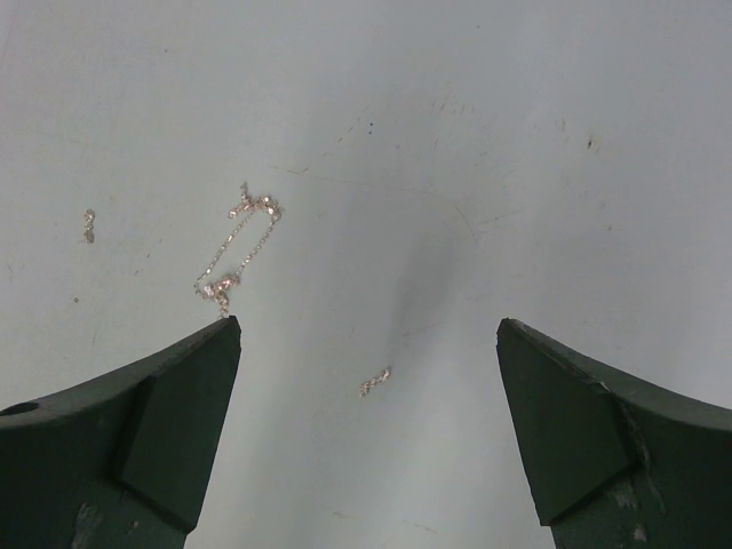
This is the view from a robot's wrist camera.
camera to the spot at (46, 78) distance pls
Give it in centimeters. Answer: About 38.1 cm.
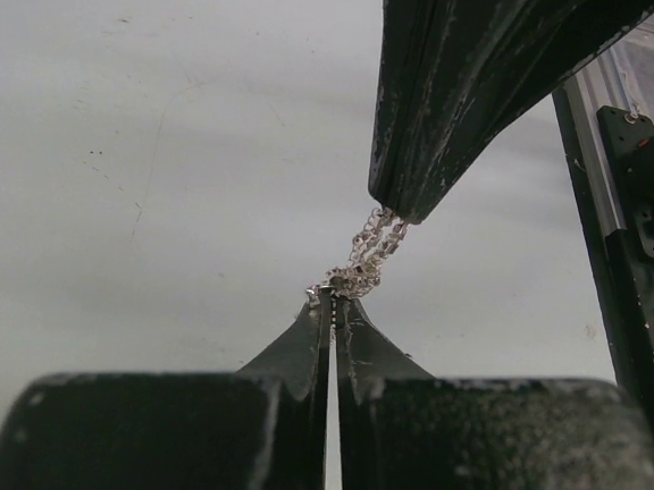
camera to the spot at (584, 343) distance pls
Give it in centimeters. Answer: About 36.3 cm.
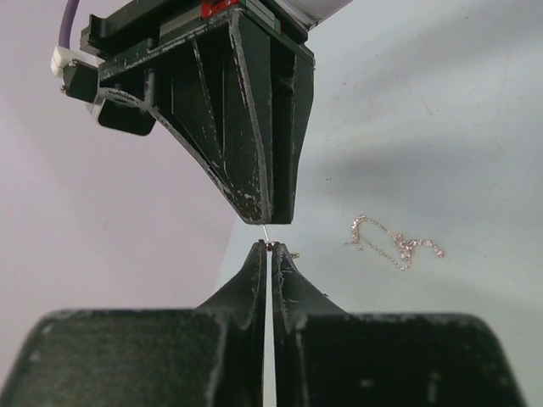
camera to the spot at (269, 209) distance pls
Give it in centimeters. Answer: About 13.7 cm.
